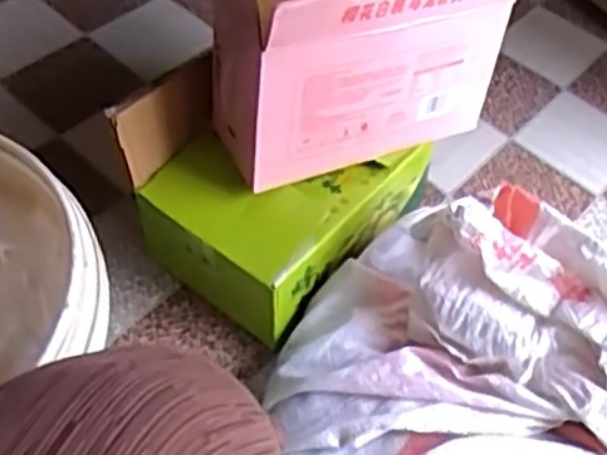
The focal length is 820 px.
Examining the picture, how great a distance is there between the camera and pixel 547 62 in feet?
3.780

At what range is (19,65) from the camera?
3.539ft

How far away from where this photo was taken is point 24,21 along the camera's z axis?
109.9cm

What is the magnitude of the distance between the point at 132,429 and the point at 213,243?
478 millimetres

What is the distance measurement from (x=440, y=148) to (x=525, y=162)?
11.3 cm

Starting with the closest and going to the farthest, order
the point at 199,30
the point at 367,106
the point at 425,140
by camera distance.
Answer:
the point at 367,106, the point at 425,140, the point at 199,30

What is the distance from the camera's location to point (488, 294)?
0.767 meters

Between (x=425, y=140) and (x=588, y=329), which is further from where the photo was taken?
(x=425, y=140)

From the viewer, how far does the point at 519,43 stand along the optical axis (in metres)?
1.170

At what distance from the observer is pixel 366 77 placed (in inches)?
29.67

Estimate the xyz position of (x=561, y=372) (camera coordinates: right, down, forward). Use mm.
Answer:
(231, 129, 731)

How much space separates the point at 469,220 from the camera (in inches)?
29.12

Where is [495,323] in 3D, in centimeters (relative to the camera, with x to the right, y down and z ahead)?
(17.8, 8.8, 75.4)

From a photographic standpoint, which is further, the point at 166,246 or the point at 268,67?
the point at 166,246

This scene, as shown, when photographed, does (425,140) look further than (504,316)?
Yes

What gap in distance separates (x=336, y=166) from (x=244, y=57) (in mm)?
153

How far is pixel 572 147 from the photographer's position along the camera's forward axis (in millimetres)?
1044

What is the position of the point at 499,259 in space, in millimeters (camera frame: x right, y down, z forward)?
(180, 29, 744)

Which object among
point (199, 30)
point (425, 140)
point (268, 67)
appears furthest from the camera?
point (199, 30)

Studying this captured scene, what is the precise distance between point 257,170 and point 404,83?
16.6 cm

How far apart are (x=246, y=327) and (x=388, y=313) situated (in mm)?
153

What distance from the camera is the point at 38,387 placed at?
0.351 meters

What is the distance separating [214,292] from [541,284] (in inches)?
13.02
